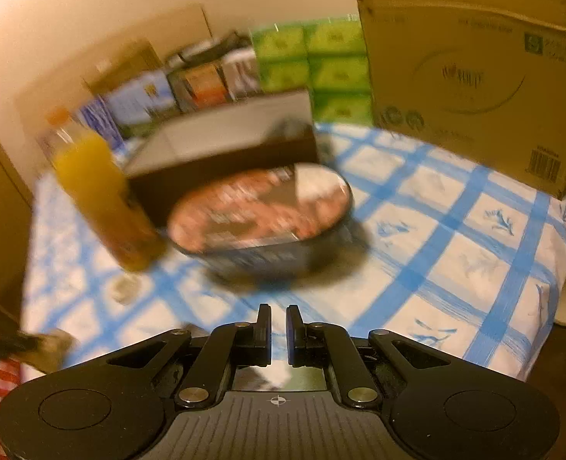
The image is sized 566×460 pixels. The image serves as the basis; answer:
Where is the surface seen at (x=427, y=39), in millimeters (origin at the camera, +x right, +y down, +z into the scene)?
(234, -309, 347)

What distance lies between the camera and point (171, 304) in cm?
35.4

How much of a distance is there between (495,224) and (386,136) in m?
0.29

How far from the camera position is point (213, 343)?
0.08 meters

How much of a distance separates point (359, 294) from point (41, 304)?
0.58 metres

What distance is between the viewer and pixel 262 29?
1.775ft

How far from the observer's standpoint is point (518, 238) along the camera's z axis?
0.963ft

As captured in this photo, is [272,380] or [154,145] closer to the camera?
[272,380]

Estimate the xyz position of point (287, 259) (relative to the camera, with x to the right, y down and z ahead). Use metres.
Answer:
(0.005, 0.032, 0.306)

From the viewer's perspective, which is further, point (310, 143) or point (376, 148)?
point (376, 148)

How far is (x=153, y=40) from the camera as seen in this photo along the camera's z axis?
139.6 cm

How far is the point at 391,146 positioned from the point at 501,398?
52.1 centimetres

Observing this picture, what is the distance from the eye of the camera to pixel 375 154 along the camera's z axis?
0.50m

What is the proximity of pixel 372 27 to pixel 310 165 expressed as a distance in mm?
317

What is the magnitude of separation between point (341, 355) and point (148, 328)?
0.34m

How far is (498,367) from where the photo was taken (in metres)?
0.20

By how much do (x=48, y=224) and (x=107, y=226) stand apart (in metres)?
0.55

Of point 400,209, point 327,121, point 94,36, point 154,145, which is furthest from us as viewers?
point 94,36

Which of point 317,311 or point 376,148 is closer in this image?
point 317,311

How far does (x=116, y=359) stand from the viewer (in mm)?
67

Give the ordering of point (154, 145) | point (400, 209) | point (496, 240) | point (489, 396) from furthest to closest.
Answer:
point (154, 145) → point (400, 209) → point (496, 240) → point (489, 396)

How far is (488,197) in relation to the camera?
14.05 inches

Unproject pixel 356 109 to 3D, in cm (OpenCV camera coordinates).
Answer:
(15.9, -25.9, 57.0)
